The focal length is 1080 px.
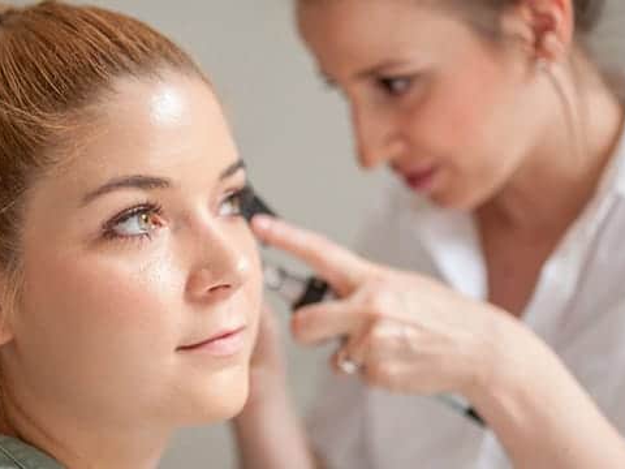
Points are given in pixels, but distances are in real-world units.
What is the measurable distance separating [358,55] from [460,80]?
0.34ft

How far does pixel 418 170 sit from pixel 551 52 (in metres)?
0.17

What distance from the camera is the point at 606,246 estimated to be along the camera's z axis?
3.47 feet

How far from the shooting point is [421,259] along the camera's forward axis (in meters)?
1.23

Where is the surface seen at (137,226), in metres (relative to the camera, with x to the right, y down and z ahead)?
(-0.11, -0.01, 0.70)

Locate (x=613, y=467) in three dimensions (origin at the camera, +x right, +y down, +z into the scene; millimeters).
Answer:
(237, 182, 847)

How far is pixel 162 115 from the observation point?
2.34 feet

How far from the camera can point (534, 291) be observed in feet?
3.63

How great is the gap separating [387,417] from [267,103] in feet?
1.25

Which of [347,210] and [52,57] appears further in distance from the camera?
[347,210]

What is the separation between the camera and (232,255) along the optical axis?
0.73 meters

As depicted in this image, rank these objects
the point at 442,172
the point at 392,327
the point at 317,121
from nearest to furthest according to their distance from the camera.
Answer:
1. the point at 392,327
2. the point at 442,172
3. the point at 317,121

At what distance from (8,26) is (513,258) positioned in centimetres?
63

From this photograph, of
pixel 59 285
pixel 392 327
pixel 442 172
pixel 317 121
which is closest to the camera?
pixel 59 285

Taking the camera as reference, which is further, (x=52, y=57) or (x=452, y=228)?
(x=452, y=228)

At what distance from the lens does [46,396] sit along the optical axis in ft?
2.47

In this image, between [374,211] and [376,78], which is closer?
[376,78]

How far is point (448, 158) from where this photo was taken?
104 cm

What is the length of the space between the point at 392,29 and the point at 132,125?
0.33 m

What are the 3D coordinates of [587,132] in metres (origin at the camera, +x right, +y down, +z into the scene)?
(0.28, -0.10, 1.08)

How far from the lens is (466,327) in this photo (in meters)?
0.88

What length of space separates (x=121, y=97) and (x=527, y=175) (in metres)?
0.54

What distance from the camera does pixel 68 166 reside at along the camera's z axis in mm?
696
